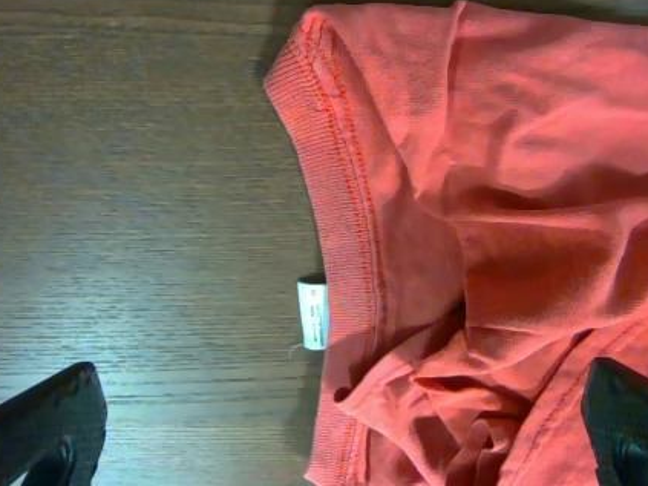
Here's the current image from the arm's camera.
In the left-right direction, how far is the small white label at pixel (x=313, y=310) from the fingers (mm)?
For the small white label at pixel (x=313, y=310): 14 mm to the left.
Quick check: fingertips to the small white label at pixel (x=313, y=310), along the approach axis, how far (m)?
Roughly 0.097 m.
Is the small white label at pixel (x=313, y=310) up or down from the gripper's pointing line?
To aim directly at the small white label at pixel (x=313, y=310), the end effector must shift, in its own frame, down.
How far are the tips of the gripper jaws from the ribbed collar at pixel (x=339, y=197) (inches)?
Around 3.9 in to the ribbed collar at pixel (x=339, y=197).
